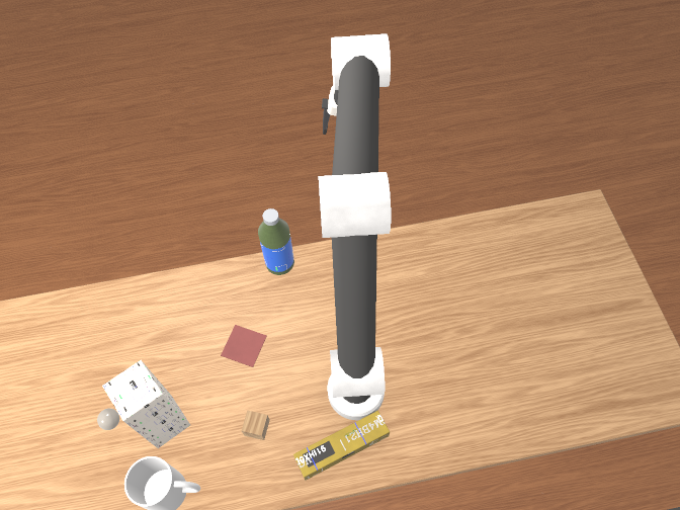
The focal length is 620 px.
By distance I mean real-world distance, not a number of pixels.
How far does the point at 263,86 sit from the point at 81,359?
5.806 ft

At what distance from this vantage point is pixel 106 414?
45.25 inches

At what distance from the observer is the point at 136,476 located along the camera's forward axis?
106.6cm

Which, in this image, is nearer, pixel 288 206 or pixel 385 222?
pixel 385 222

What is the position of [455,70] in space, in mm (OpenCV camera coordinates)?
(508, -811, 2757)

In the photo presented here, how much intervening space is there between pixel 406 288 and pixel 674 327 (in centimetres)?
133.2

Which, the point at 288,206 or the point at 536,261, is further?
the point at 288,206

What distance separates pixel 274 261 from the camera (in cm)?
127.7

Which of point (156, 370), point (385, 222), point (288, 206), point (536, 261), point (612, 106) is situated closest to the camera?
point (385, 222)

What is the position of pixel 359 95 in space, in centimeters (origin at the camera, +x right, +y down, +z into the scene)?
(2.9, -23.5, 92.0)

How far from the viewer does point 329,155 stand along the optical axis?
2540 mm

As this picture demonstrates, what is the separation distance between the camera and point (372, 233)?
2.707 ft

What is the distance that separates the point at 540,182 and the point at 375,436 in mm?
1635

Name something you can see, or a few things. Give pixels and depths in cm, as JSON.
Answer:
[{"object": "box", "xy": [341, 445], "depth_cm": 112.2}, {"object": "bottle", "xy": [275, 243], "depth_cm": 121.4}, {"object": "block", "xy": [255, 425], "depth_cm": 113.8}, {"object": "tile", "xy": [244, 345], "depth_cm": 125.2}]

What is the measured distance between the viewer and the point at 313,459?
111.0cm

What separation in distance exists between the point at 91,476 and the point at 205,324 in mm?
349

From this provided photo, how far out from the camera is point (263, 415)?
1.15m

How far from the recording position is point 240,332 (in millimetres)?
1266
